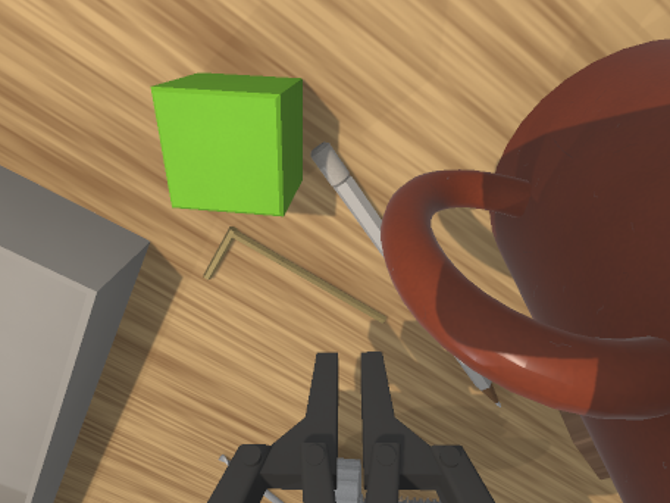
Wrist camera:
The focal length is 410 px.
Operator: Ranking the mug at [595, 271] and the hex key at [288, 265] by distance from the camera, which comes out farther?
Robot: hex key
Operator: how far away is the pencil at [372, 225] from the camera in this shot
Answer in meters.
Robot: 0.137
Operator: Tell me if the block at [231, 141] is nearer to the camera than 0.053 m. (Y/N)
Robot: N
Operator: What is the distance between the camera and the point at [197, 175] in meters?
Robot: 0.108
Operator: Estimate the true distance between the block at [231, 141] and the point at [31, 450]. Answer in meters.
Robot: 0.240
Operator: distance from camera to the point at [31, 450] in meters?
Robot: 0.233
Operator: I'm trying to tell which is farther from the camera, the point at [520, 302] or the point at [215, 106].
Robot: point at [520, 302]
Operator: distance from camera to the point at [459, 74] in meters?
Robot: 0.118
